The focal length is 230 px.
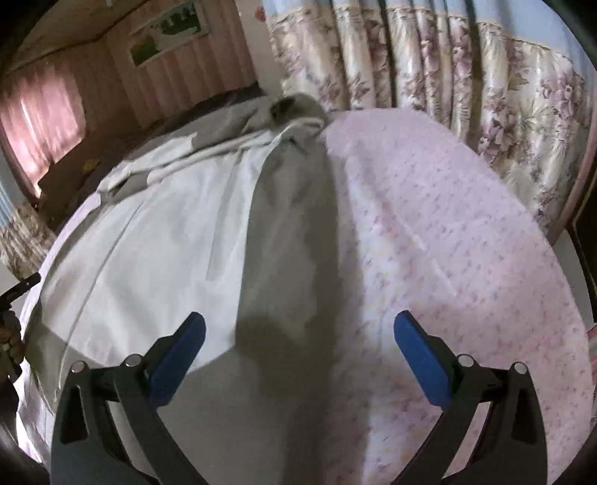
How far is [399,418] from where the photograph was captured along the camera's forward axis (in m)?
0.088

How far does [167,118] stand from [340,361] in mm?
3457

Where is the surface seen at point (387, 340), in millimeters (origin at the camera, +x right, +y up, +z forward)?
(53, -56, 121)

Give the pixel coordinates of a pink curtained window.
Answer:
(41, 119)

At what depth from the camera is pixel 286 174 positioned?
9.78 inches

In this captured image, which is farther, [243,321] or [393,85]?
[393,85]

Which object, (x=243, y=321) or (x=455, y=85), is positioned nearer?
(x=243, y=321)

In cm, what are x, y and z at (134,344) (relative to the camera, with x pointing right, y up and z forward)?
(-14.5, -8.7, 15.0)

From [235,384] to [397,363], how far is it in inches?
3.80

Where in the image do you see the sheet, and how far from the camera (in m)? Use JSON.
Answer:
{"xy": [466, 243], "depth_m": 0.151}

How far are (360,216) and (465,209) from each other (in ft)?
0.346

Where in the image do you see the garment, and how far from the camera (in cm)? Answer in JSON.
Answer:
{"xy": [157, 239], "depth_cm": 22.2}

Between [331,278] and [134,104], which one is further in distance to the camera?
[134,104]

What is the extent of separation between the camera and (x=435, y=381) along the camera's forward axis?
6.2cm

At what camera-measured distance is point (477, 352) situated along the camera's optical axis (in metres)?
0.097

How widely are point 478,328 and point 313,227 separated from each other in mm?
151

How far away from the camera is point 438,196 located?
0.192 metres

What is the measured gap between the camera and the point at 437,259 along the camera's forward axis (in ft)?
0.488

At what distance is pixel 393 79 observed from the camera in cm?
36.6

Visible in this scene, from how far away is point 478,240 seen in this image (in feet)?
0.489
